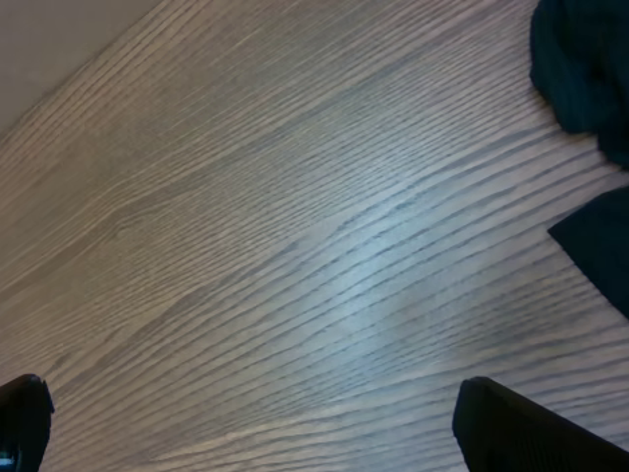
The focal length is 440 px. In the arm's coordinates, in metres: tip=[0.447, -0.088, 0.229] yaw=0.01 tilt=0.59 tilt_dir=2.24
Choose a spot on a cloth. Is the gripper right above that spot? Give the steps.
Cloth: at (606, 42)
Going straight down, the gripper lands at: (379, 298)
Gap right in the image ≈ 0.128 m
Gap up in the image ≈ 0.151 m
Image right, in the arm's axes = (cos(yaw), sin(yaw)) = (cos(0.01), sin(0.01)) = (1.000, 0.010)
Image up, in the arm's axes = (-sin(yaw), cos(yaw)) = (-0.010, 1.000)
Move = gap right · image right + gap up · image up = 0.128 · (1.000, 0.010) + 0.151 · (-0.010, 1.000) = (0.126, 0.152) m
Target = tip + move = (0.447, -0.088) + (0.126, 0.152) = (0.573, 0.064) m
Length of the move = √(0.126² + 0.152²) = 0.197 m
Lined up (within 0.02 m)? 0.197 ≥ 0.02, so no
